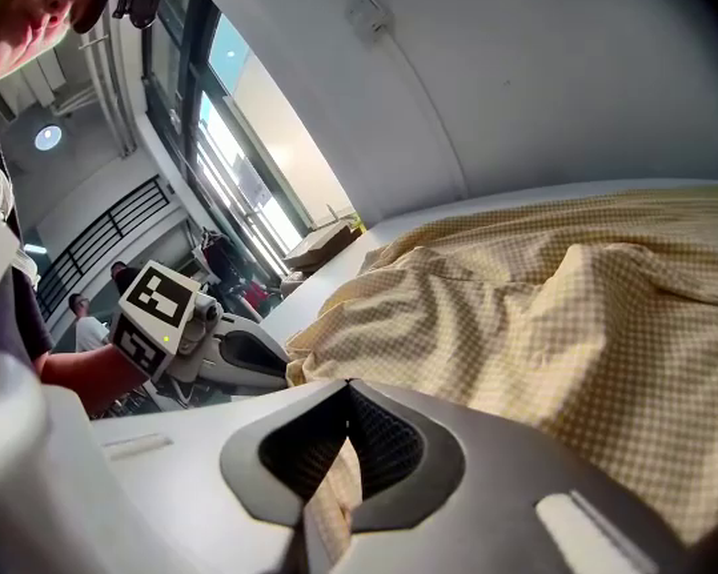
So how far away from us is point column 347, row 249 in this picture? Report lengths in cm.
Answer:
60.1 centimeters
I'm checking: point column 236, row 245 further than 200 centimeters from the camera? (Y/N)
Answer:
Y
Please report the distance between the lens and point column 378, row 163. Report lengths in cm.
Answer:
53.1 centimeters
Is point column 422, row 155 or point column 288, row 236 the nearer one?
Answer:
point column 422, row 155
Find the distance between point column 524, row 360 and point column 288, row 236. Report lengths in cm.
Answer:
199.7 centimeters
